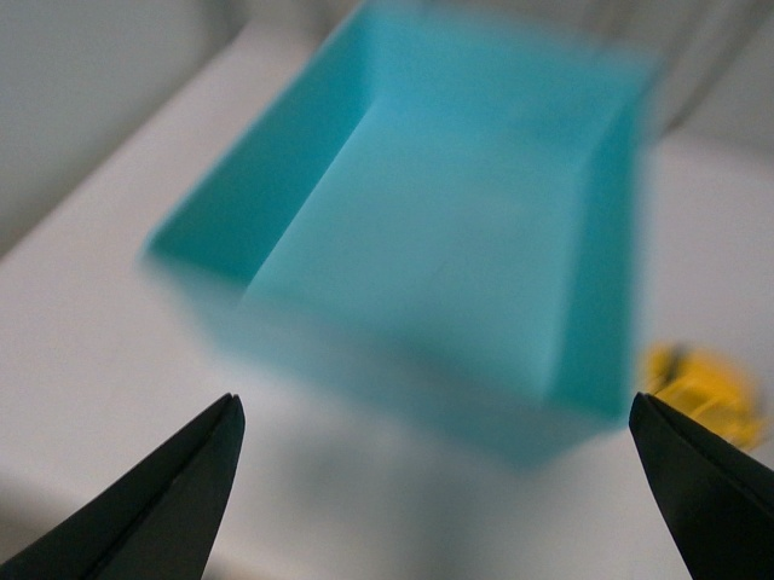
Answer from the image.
The side offset from the fingertips to the yellow beetle toy @ x=704, y=393 works out to 0.181 m right.
The axial distance from the jaws to the yellow beetle toy @ x=704, y=393 is 0.141 m.
